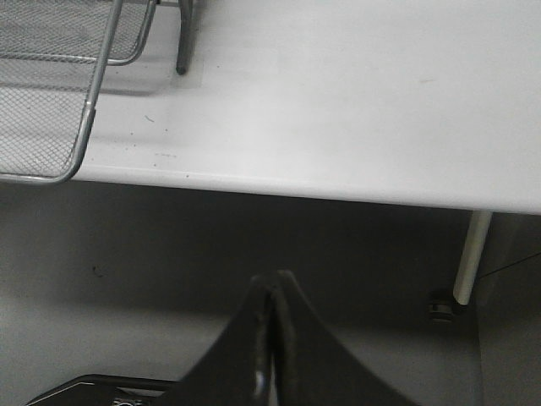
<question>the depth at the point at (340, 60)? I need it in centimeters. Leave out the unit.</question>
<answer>42.3</answer>
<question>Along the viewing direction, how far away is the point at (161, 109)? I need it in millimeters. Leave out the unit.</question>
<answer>403</answer>
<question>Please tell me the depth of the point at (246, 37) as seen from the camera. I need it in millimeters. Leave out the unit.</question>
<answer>434</answer>
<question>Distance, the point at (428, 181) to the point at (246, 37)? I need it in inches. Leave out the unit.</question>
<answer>9.2</answer>
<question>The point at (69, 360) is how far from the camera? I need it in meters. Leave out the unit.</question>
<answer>1.002</answer>
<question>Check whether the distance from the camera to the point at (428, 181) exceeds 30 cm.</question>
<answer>Yes</answer>
